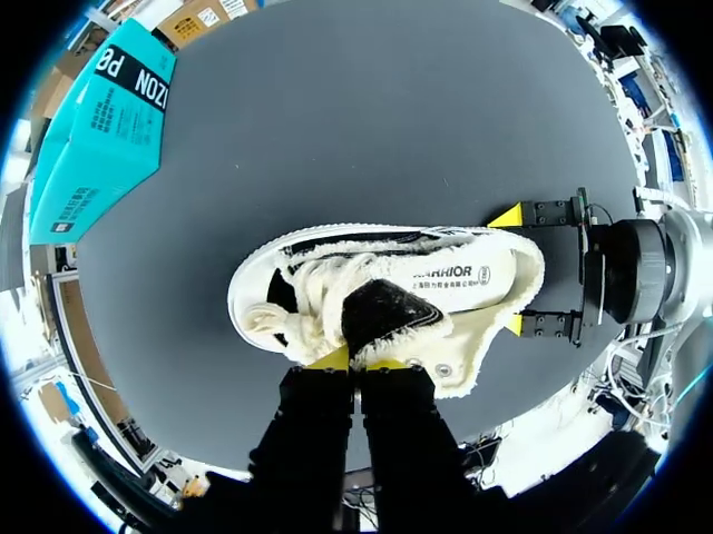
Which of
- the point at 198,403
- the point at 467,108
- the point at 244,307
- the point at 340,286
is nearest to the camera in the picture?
the point at 340,286

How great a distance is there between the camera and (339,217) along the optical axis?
0.653 ft

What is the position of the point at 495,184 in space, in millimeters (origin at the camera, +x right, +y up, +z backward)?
(135, 77, -196)

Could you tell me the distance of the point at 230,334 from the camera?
20.7cm

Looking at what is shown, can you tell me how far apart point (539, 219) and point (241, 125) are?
29.4 centimetres

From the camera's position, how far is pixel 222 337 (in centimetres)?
20.8

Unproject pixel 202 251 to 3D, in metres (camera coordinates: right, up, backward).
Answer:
(-0.159, 0.010, -0.201)

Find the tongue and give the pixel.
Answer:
(384, 313)

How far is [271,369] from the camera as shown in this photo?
0.690ft

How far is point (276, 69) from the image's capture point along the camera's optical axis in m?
0.185

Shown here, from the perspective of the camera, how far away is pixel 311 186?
0.646 feet

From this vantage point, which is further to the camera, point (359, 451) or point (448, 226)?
point (359, 451)

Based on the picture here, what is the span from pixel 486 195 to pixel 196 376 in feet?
1.252

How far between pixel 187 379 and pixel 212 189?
236mm

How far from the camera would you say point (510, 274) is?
0.567 feet

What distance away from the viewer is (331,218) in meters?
0.199

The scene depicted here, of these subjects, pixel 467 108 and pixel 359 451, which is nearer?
pixel 467 108

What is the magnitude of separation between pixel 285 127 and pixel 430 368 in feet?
0.752
